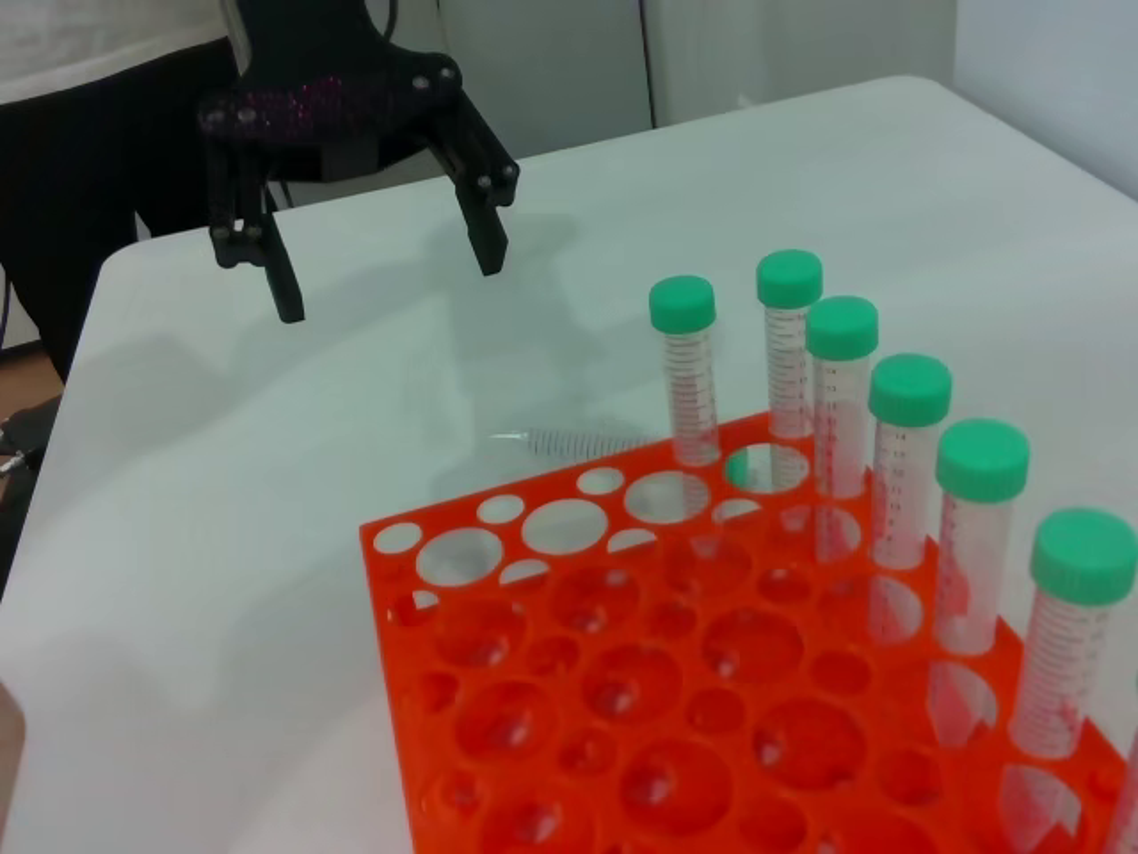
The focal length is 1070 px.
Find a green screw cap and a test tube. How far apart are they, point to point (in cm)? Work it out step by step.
Green screw cap: pixel (1085, 555), depth ≈ 23.5 cm
Test tube: pixel (788, 274), depth ≈ 35.2 cm
Gap in the image plane ≈ 8.8 cm
Depth gap = 35.2 - 23.5 = 11.7 cm
Straight-line distance = √(gap in the image plane² + depth gap²) = √(8.8² + 11.7²) = 14.6 cm
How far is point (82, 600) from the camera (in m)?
0.45
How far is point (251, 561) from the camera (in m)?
0.46
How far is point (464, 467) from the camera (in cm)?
49.4
